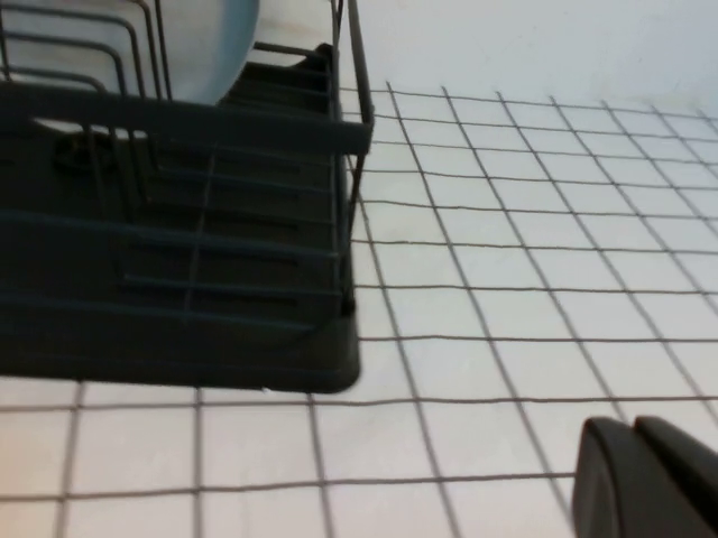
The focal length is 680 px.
Now determine: the spot at x=688, y=460 or the spot at x=213, y=98, which is farther from the camera?
=> the spot at x=213, y=98
Where in the image can you see the plate? Write absent for anything that's not in the picture.
=> x=206, y=46
between the spot at x=412, y=173 and the spot at x=123, y=421 which is further from camera
=> the spot at x=412, y=173
How far is the table at x=537, y=224 from me, looking through this camera (inches)? Write absent for anything that's not in the picture.
=> 18.3 inches
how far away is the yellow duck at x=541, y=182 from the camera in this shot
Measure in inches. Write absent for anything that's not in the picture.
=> absent
